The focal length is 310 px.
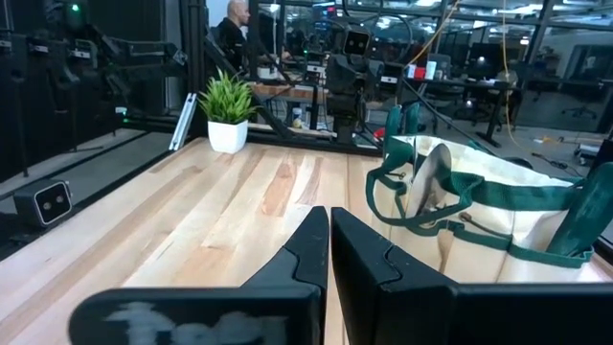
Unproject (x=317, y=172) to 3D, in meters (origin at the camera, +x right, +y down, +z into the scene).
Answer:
(0.025, 0.002, 0.629)

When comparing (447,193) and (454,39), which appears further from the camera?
(454,39)

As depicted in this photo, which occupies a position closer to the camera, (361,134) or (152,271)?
(152,271)

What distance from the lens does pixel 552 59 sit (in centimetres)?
414.5

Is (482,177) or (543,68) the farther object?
(543,68)

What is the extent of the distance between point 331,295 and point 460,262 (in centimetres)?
12.9

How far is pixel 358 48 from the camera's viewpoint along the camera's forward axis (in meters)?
0.58

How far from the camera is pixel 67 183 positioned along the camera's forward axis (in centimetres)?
40.4

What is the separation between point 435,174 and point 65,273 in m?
0.37

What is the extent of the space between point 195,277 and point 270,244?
9.8 centimetres

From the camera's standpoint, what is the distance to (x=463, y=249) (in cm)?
25.9

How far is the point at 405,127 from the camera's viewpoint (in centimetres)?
40.1

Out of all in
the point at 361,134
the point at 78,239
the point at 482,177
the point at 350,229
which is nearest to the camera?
the point at 350,229

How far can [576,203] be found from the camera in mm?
243

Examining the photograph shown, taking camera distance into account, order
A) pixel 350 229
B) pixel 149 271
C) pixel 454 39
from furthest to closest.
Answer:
pixel 454 39
pixel 149 271
pixel 350 229

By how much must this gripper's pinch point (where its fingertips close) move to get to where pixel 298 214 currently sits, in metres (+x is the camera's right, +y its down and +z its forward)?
(-0.020, 0.046, 0.359)

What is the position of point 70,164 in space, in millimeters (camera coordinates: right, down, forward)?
(-1972, -56, 2593)

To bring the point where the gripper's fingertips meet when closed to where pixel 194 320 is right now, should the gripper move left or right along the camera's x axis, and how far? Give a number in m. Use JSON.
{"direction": "left", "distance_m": 0.023}

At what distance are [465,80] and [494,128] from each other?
101.1cm

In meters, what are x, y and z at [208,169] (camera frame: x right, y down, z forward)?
(-0.183, -0.004, 0.593)

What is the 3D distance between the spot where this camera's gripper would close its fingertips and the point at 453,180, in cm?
18.2

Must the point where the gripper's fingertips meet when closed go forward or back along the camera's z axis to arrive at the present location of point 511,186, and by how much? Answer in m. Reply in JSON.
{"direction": "forward", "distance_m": 0.126}

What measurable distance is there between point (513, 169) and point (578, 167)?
4256 millimetres

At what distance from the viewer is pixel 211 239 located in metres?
0.39

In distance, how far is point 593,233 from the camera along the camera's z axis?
245mm

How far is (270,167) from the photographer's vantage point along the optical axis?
2.067 ft
